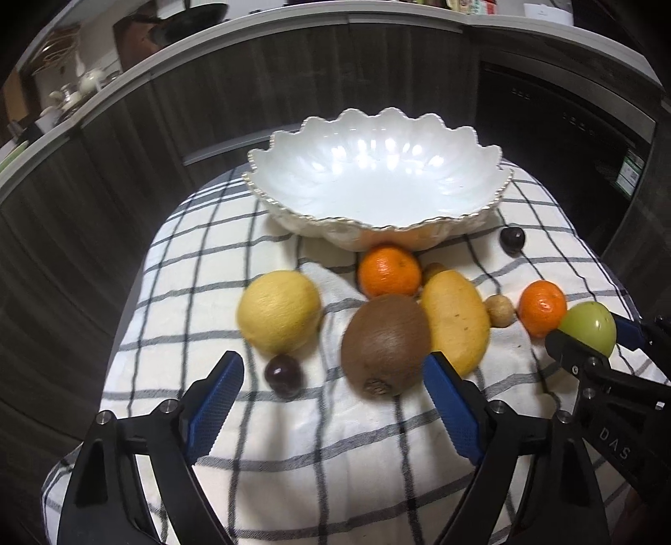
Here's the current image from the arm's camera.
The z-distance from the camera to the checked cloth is 134 mm.
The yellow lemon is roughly 58 mm across.
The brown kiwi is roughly 54 mm across.
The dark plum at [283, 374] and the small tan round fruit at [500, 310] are 158 mm apart.
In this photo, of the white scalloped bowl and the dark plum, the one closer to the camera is the dark plum.
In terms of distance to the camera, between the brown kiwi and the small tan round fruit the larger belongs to the small tan round fruit.
